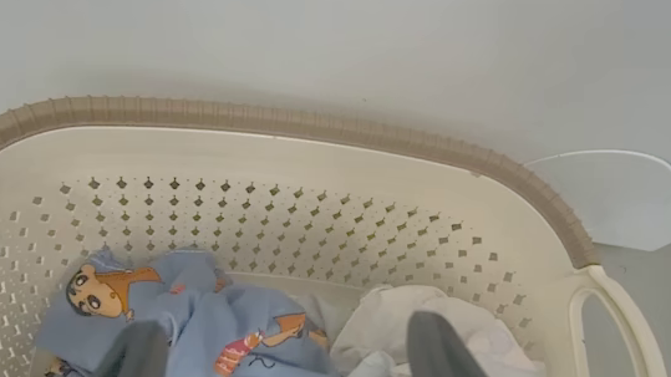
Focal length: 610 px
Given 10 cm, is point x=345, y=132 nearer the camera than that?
No
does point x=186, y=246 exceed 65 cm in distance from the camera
No
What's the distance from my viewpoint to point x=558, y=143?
30.3 cm
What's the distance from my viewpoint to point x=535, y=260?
28.6 cm
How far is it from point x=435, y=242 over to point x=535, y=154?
6.7 cm
